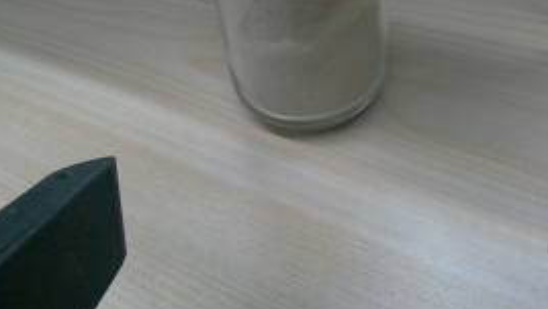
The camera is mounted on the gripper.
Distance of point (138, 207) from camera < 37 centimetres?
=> yep
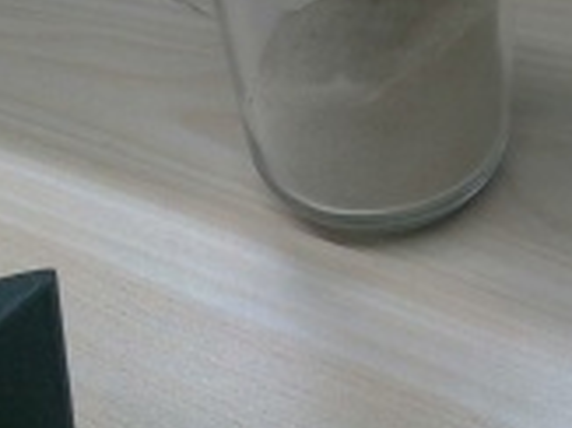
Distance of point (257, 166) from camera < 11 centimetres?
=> nope
